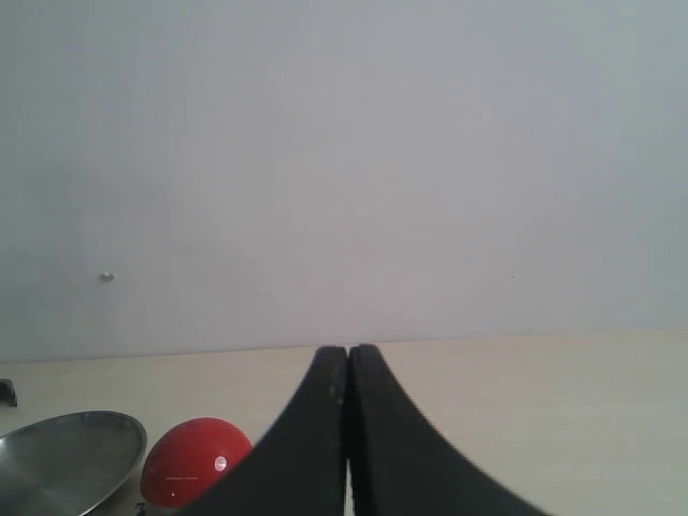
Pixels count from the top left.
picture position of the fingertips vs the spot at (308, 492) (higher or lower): higher
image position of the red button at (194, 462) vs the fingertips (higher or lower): lower
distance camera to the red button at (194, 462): 41.2 cm
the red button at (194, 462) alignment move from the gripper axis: 11.3 cm to the left; 23.2 cm down
